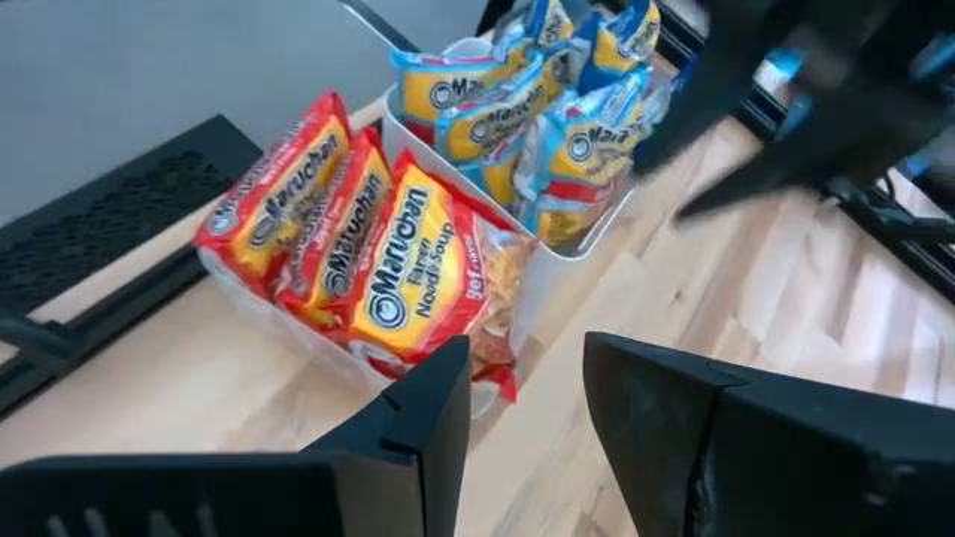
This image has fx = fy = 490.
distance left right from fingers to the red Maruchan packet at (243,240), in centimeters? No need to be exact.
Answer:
Should be 14cm to the left.
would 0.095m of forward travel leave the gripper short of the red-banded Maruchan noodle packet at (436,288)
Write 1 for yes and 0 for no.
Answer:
1
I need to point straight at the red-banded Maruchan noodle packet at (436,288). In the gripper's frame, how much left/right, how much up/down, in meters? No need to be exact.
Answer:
The gripper should go 0.04m to the left and 0.05m down.
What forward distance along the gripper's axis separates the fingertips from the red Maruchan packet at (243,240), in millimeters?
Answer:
Approximately 153mm.
